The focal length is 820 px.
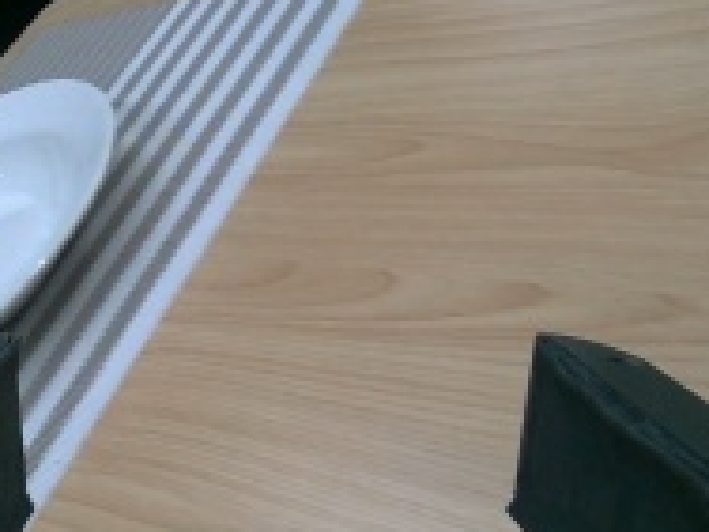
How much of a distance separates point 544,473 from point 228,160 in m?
0.285

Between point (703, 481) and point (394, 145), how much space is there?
0.843 feet

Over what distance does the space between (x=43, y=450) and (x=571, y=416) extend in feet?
0.794

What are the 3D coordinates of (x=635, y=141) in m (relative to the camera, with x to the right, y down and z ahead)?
(0.083, -0.037, 0.272)

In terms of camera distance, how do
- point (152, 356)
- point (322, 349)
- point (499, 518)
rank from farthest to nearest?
1. point (152, 356)
2. point (322, 349)
3. point (499, 518)

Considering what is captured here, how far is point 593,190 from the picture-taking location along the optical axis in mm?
265

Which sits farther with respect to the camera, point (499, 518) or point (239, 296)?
point (239, 296)

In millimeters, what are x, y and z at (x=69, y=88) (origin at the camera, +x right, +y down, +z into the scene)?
(-142, -89, 400)

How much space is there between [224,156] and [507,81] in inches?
4.81

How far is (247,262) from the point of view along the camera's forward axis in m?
0.310

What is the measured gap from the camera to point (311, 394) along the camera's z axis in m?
0.252

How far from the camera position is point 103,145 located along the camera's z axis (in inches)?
13.72

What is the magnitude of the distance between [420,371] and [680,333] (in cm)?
6.7

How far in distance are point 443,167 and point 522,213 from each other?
0.041 metres

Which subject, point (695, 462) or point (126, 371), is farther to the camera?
point (126, 371)

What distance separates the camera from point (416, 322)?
0.257 meters

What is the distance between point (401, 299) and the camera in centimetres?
26.6

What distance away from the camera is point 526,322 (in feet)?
0.792

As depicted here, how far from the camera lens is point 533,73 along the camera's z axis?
0.315 meters

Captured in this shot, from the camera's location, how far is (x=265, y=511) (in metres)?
0.229

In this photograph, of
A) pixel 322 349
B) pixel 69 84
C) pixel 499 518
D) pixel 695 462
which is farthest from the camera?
pixel 69 84

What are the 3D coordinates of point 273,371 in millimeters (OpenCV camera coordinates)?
(-27, 34, 265)

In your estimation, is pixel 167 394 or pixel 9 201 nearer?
pixel 167 394
